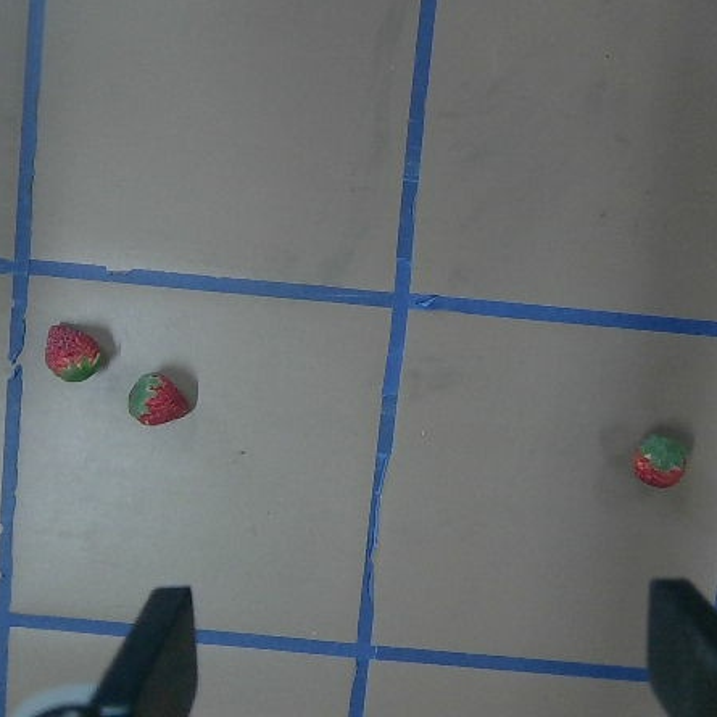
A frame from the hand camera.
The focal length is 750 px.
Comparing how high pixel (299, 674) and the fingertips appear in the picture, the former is lower.
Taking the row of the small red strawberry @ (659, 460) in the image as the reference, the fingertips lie below it.
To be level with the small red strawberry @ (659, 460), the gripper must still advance 31.1 cm.
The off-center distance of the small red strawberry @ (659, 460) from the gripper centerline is 17.5 cm right.
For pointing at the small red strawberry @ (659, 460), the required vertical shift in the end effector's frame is down.
